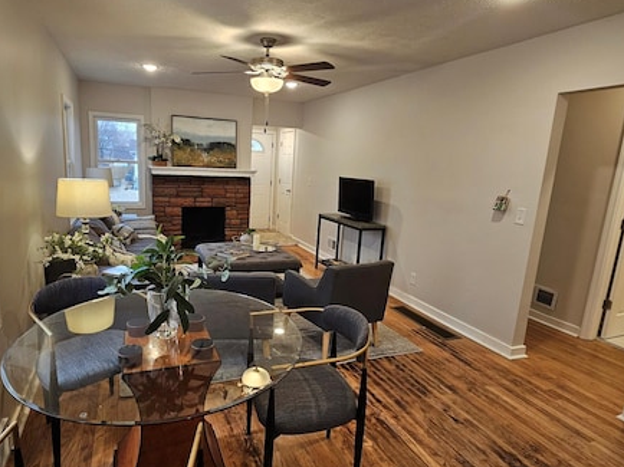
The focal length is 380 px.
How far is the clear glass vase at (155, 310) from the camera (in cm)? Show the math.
Edges: (159, 291), (167, 339)
Physical span ≈ 22.5 cm
Span in pixels = √((167 - 159)² + (339 - 291)²) = 49 px
Depth = focal length × physical span / span in pixels = 380 × 22.5 / 49 = 174.5 cm
